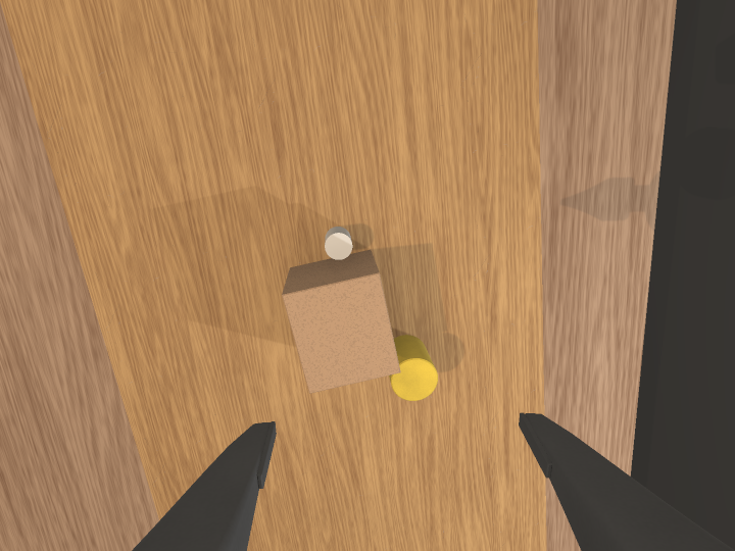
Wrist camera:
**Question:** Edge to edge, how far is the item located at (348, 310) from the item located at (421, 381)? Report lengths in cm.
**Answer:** 0.6

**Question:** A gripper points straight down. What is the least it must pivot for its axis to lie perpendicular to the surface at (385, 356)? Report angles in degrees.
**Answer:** 0

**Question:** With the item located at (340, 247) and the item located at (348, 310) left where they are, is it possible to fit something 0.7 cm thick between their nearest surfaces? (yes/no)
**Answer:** no

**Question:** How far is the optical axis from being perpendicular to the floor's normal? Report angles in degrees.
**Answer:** 73

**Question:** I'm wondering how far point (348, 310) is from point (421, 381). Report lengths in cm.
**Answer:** 10.0

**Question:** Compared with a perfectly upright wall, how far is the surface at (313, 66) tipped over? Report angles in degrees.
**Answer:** 90

